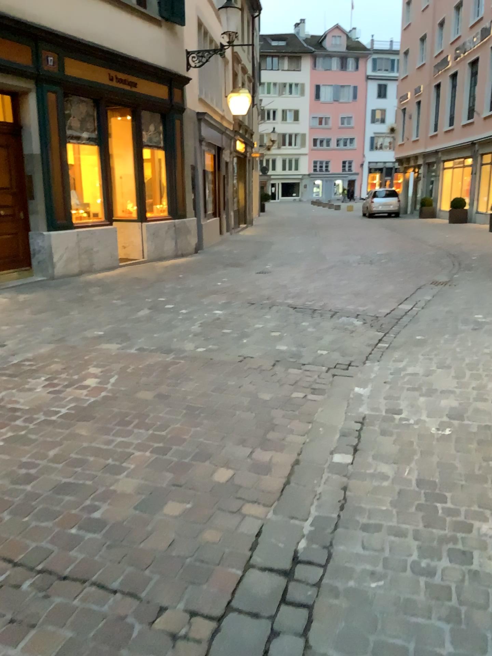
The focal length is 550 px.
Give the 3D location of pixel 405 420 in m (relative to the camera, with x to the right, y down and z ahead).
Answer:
(0.92, 0.57, 3.15)

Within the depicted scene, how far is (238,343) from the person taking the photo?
4672mm

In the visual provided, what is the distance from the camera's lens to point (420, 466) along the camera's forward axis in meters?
2.60

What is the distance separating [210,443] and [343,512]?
0.85m

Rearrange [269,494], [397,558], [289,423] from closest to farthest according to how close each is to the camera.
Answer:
[397,558] < [269,494] < [289,423]

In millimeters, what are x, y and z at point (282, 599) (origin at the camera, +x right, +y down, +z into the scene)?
(119, 897, 1758)

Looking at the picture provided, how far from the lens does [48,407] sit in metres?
3.28

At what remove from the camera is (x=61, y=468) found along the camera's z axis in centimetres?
254

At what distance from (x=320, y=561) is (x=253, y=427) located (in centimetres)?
114

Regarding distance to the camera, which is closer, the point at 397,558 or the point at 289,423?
the point at 397,558

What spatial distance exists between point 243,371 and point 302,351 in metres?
0.76

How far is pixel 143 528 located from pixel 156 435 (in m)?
0.83

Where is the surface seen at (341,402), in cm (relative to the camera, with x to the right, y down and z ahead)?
(60, 51, 344)

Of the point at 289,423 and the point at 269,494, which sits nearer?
the point at 269,494

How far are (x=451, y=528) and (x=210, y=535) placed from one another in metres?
0.93

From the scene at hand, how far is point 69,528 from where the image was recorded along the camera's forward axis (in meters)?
2.09

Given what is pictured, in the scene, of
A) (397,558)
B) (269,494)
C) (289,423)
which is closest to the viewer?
(397,558)

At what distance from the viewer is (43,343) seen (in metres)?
4.68

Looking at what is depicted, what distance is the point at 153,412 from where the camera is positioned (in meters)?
3.20

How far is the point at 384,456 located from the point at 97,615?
1.57m

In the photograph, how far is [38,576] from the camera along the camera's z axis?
5.98 feet

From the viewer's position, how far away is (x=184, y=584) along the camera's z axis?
1.81 metres
